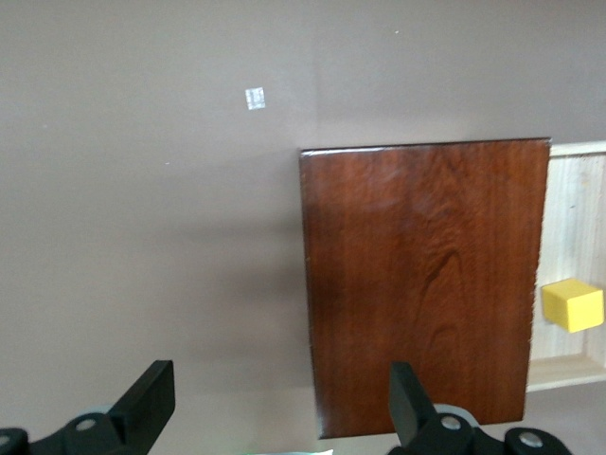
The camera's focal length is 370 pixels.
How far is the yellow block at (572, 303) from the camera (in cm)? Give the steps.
True span ≈ 7.1 cm
Endpoints: (571, 278), (575, 330)
Span in the image = √((575 - 571)² + (330 - 278)²) = 52 px
Distance from the camera = focal length · true span / span in the image = 370 · 7.1 / 52 = 50.5 cm
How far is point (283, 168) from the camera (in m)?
0.568
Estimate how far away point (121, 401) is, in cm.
11.9
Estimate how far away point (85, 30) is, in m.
0.510
